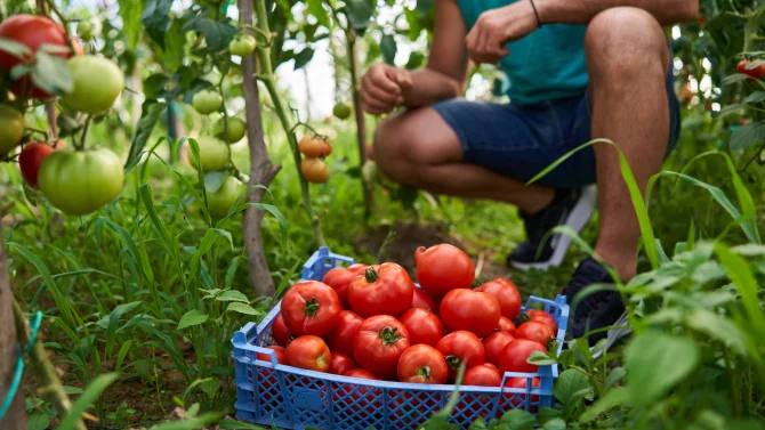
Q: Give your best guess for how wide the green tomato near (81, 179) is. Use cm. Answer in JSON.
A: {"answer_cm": 9}
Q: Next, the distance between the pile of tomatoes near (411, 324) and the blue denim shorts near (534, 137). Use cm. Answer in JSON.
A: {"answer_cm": 63}
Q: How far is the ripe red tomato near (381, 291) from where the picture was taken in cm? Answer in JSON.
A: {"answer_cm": 141}
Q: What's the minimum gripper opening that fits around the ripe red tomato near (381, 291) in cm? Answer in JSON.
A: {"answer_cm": 9}
